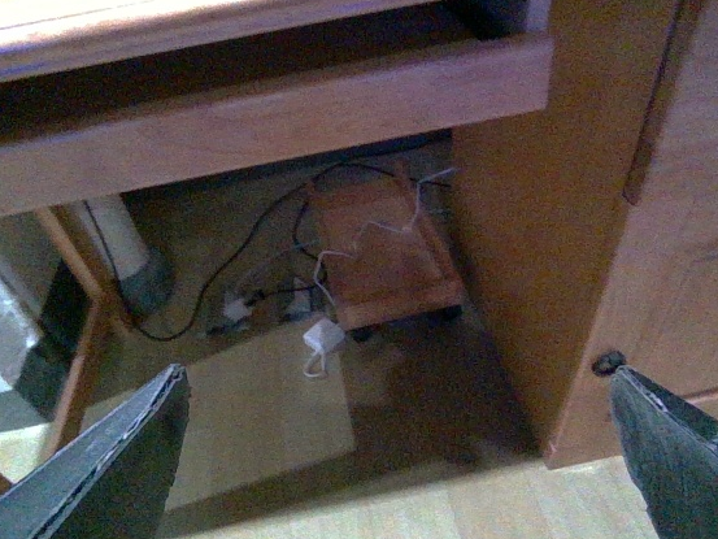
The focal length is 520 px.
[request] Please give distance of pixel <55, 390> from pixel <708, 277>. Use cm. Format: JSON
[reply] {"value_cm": 111}
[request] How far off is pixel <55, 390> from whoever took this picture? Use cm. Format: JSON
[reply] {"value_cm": 102}
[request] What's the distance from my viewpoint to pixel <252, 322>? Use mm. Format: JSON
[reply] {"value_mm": 1153}
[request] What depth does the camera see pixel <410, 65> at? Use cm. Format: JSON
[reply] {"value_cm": 34}
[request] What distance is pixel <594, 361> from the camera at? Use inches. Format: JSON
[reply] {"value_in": 25}
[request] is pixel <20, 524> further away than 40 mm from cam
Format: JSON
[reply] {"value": true}
